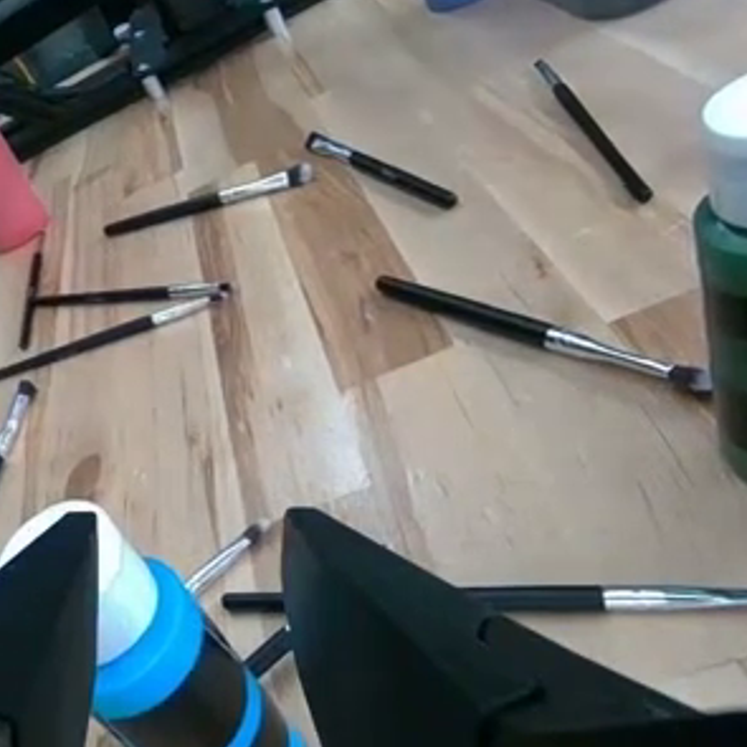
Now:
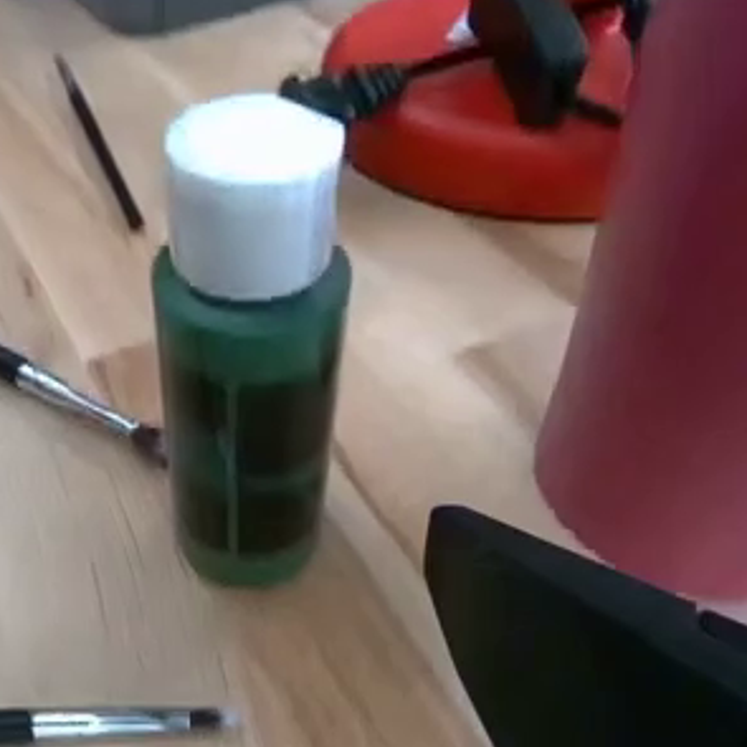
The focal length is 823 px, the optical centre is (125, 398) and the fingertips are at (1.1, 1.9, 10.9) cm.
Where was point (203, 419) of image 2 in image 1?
out of view
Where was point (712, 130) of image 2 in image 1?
out of view
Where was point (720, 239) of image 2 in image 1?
out of view
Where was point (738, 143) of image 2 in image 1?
out of view
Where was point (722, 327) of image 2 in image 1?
out of view
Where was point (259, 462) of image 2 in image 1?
out of view
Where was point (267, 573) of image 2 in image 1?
out of view
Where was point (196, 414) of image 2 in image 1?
[741, 334]
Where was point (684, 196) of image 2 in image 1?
out of view
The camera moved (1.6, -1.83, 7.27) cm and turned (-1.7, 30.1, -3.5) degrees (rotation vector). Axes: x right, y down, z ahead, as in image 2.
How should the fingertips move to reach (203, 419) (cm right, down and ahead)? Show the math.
In image 1: out of view, so can't triangulate
Estimated depth ≈ 14.7 cm
Right of the camera = (x − centre x) × depth / focal length = (203 − 125) × 14.7 / 823 = 1.4 cm
Down from the camera = (y − centre y) × depth / focal length = (419 − 398) × 14.7 / 823 = 0.4 cm
Offset = (right, down, depth) − fingertips = (1.4, 0.4, 14.7) − (1.1, 1.9, 10.9) = (0.3, -1.5, 3.8) cm
Between the fingers? no
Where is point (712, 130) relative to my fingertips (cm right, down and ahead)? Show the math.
In image 1: out of view, so can't triangulate
Estimated depth ≈ 11.6 cm
Right of the camera = (x − centre x) × depth / focal length = (712 − 125) × 11.6 / 823 = 8.3 cm
Down from the camera = (y − centre y) × depth / focal length = (130 − 398) × 11.6 / 823 = -3.8 cm
Offset = (right, down, depth) − fingertips = (8.3, -3.8, 11.6) − (1.1, 1.9, 10.9) = (7.2, -5.7, 0.7) cm
Between the fingers? no
